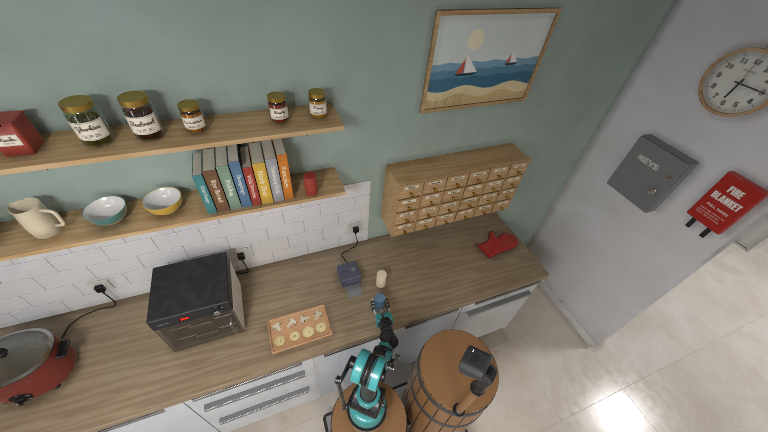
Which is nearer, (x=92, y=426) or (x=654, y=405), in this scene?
(x=92, y=426)

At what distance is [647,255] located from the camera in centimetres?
209.4

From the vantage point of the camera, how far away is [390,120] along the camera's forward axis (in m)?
1.559

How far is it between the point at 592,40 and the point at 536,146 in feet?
2.082

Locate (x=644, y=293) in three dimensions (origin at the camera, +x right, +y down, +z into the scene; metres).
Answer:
(1.736, 0.517, 2.163)

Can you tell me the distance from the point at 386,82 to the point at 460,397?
139.3 centimetres

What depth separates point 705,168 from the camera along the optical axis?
5.655 ft

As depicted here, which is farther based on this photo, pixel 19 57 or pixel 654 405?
pixel 654 405

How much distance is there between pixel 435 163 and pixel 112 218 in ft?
4.755

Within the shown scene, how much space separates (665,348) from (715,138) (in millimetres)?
1941

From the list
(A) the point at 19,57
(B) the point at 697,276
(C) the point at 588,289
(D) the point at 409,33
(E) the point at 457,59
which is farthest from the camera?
(B) the point at 697,276

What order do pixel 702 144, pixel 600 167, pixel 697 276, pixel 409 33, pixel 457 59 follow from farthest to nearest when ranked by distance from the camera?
pixel 697 276
pixel 600 167
pixel 702 144
pixel 457 59
pixel 409 33

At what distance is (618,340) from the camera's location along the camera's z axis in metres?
2.724

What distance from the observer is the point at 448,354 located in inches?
59.50

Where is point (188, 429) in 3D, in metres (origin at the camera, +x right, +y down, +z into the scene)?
(-1.042, 1.138, 1.731)

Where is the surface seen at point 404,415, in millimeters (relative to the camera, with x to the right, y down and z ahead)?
(99, 965, 1570)

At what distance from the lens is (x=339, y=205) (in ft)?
5.975

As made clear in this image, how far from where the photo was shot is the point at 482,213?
2.079 meters

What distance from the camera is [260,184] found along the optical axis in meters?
1.332

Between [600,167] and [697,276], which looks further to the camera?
[697,276]

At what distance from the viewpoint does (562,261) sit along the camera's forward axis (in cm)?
275.6

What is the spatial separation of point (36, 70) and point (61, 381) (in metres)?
1.287

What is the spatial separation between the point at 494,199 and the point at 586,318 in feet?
4.873
